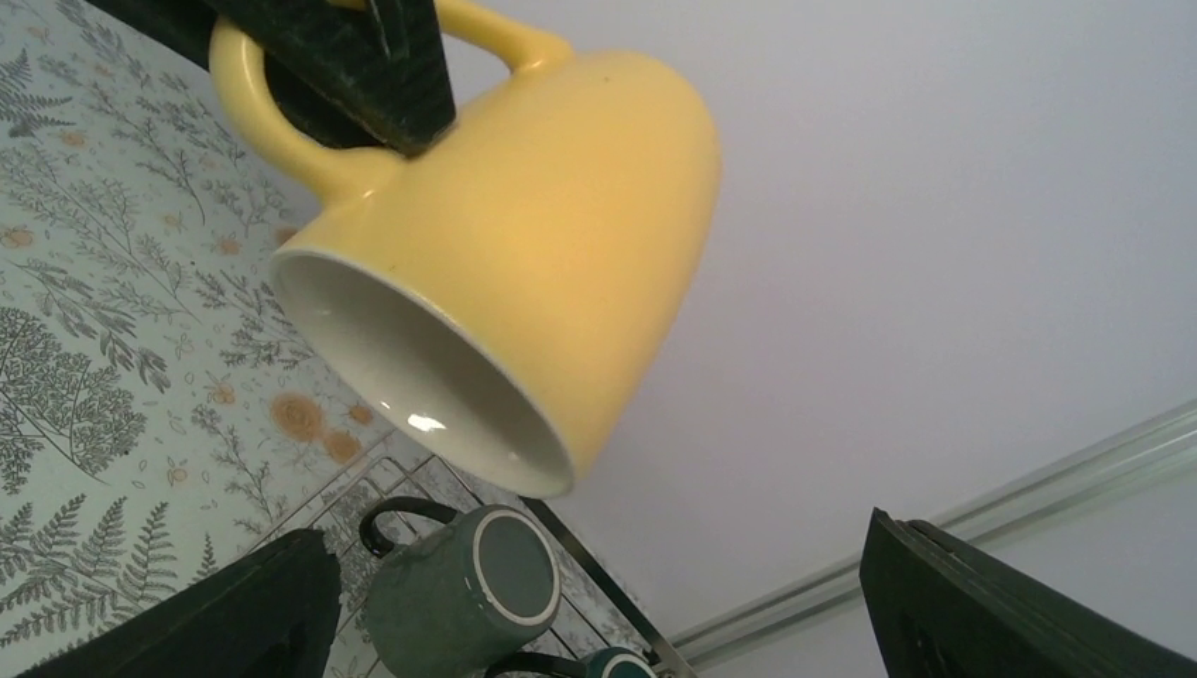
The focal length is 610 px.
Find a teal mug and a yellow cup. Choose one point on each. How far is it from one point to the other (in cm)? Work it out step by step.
Teal mug: pixel (463, 596), depth ≈ 33.2 cm
Yellow cup: pixel (480, 281), depth ≈ 10.2 cm
Gap in the image plane ≈ 15.9 cm
Depth gap = 33.2 - 10.2 = 23.0 cm
Straight-line distance = √(gap in the image plane² + depth gap²) = √(15.9² + 23.0²) = 28.0 cm
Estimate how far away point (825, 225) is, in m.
0.463
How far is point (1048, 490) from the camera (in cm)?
47.5
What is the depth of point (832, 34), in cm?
41.9
